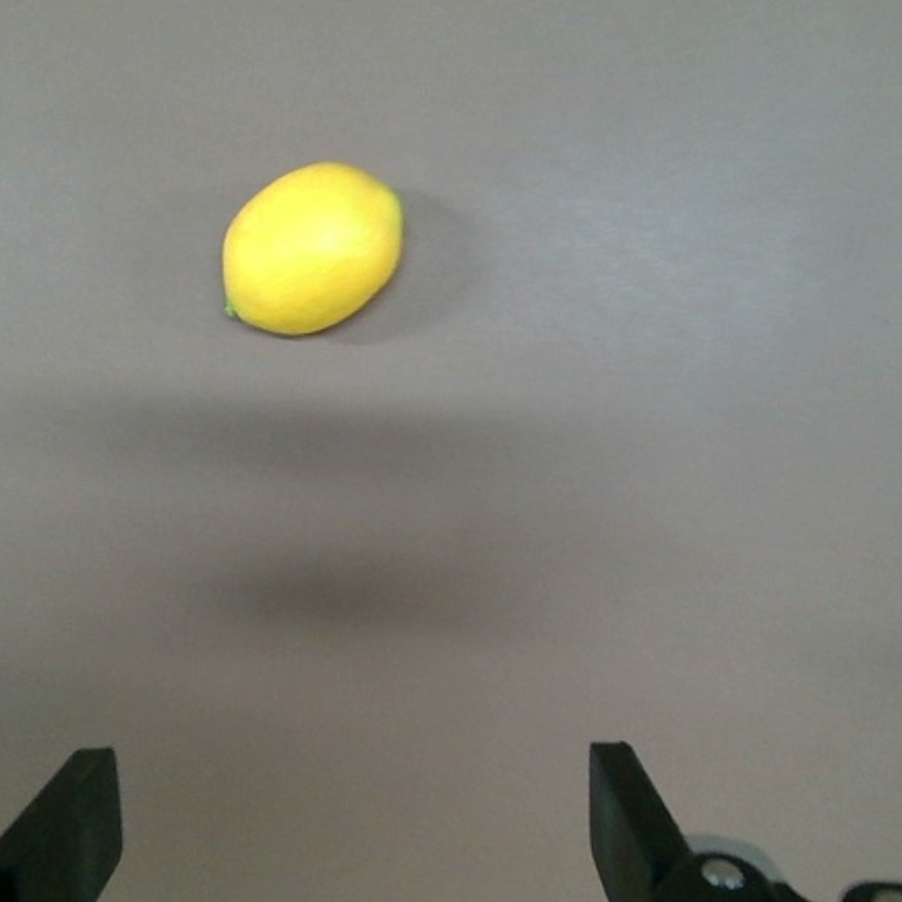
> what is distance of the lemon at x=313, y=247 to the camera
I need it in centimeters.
30.8 cm.
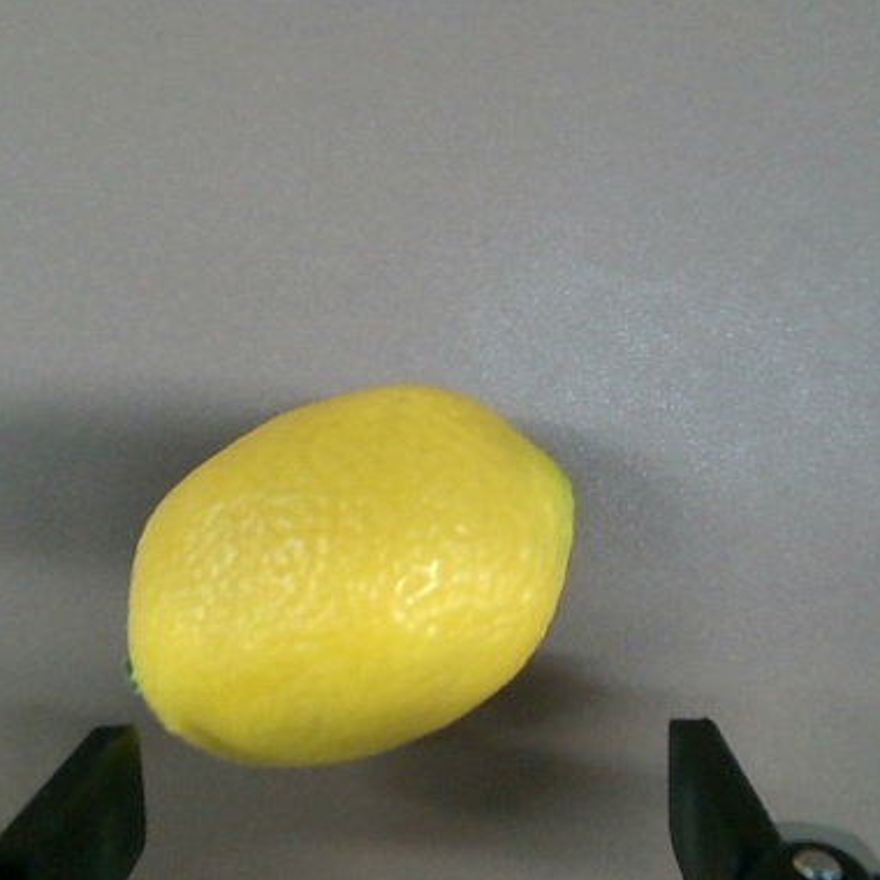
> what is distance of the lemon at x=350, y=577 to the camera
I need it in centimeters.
13.4 cm.
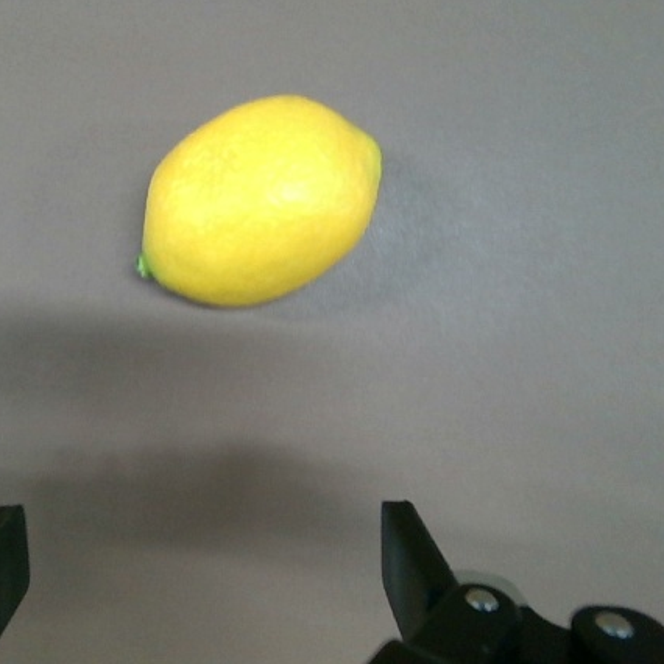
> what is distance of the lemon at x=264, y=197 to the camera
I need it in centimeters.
17.9 cm.
